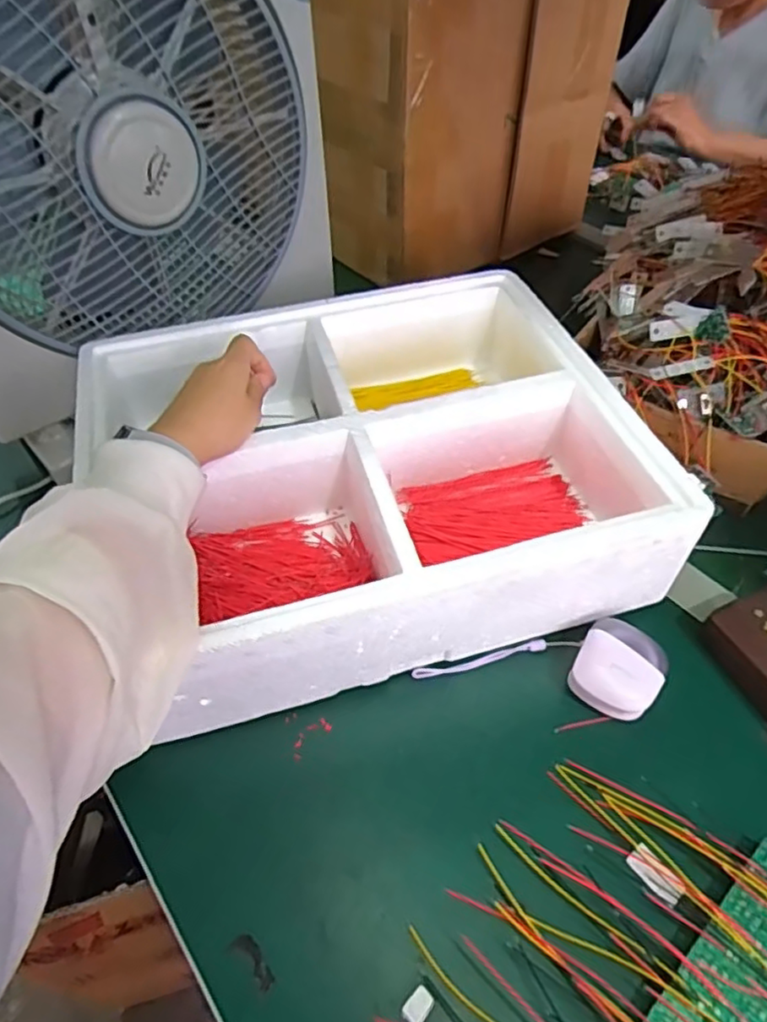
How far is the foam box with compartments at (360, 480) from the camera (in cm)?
48.7
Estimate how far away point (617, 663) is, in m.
0.41
